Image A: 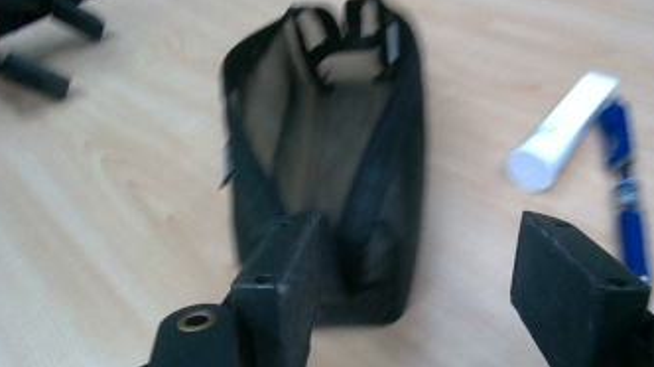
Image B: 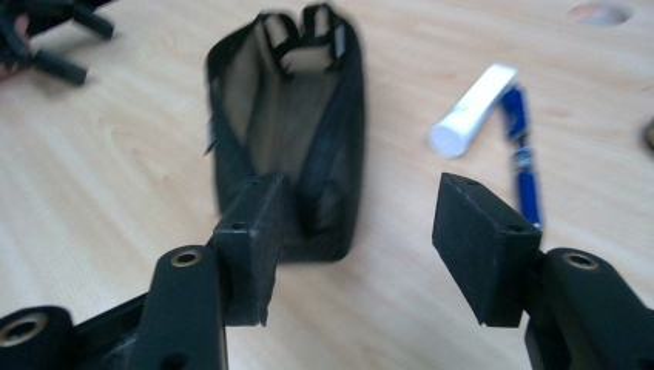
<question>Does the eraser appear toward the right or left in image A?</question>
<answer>right</answer>
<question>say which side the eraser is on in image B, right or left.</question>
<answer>right</answer>
